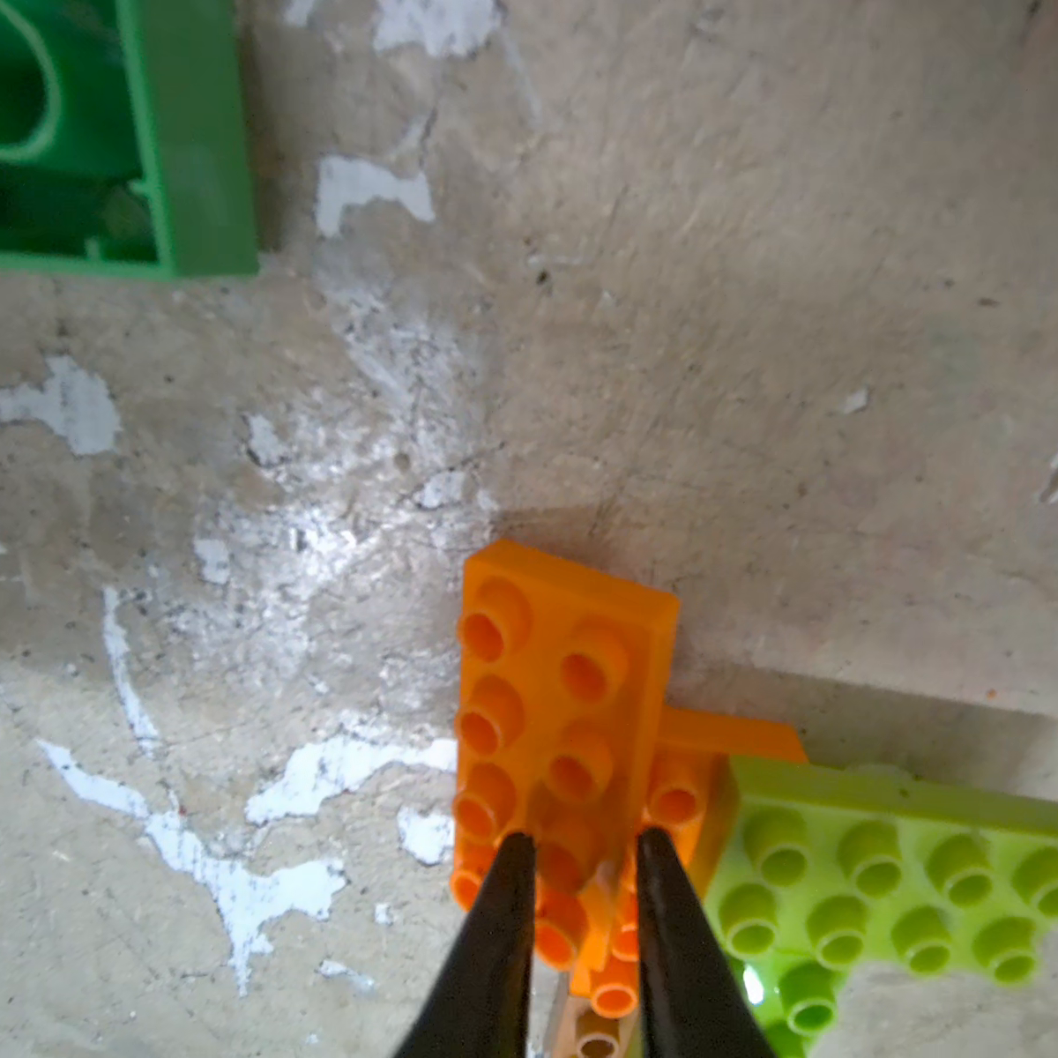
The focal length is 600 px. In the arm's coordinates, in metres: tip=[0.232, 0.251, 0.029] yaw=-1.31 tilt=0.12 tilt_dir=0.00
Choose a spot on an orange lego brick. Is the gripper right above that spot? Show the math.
Orange lego brick: at (563, 633)
Going straight down, the gripper lands at: (584, 866)
Gap right in the picture ≈ -0.004 m
Gap up in the picture ≈ 0.036 m
Picture right, in the arm's axes = (cos(yaw), sin(yaw)) = (cos(-1.31), sin(-1.31)) = (0.258, -0.966)
Picture up, in the arm's axes = (-sin(yaw), cos(yaw)) = (0.966, 0.258)
Move = gap right * picture right + gap up * picture up = -0.004 * (0.258, -0.966) + 0.036 * (0.966, 0.258) = (0.034, 0.013) m
Goal = tip + move = (0.232, 0.251) + (0.034, 0.013) = (0.266, 0.264) m
Length of the move = sqrt(0.034^2 + 0.013^2) = 0.036 m
Lined up (within 0.02 m)? 0.036 >= 0.02, so no
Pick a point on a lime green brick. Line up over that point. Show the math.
Lime green brick: at (852, 868)
Going straight down, the gripper lands at: (584, 866)
Gap right in the picture ≈ 0.041 m
Gap up in the picture ≈ 0.000 m
Picture right, in the arm's axes = (cos(yaw), sin(yaw)) = (cos(-1.31), sin(-1.31)) = (0.258, -0.966)
Picture up, in the arm's axes = (-sin(yaw), cos(yaw)) = (0.966, 0.258)
Move = gap right * picture right + gap up * picture up = 0.041 * (0.258, -0.966) + 0.000 * (0.966, 0.258) = (0.011, -0.040) m
Goal = tip + move = (0.232, 0.251) + (0.011, -0.040) = (0.243, 0.211) m
Length of the move = sqrt(0.011^2 + (-0.040)^2) = 0.041 m
Lined up to begin with (within 0.02 m)? 0.041 >= 0.02, so no
